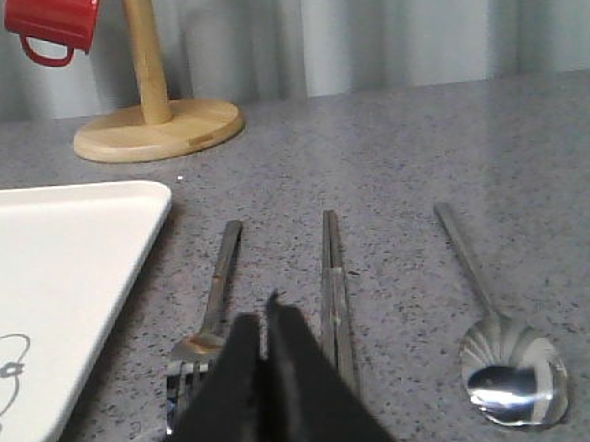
What's nearer the camera in this picture, the spot at [182, 312] or the spot at [174, 136]? The spot at [182, 312]
Estimate the distance between the camera and the spot at [314, 270]. 0.349m
how far the spot at [468, 151] from the spot at [314, 270] 0.191m
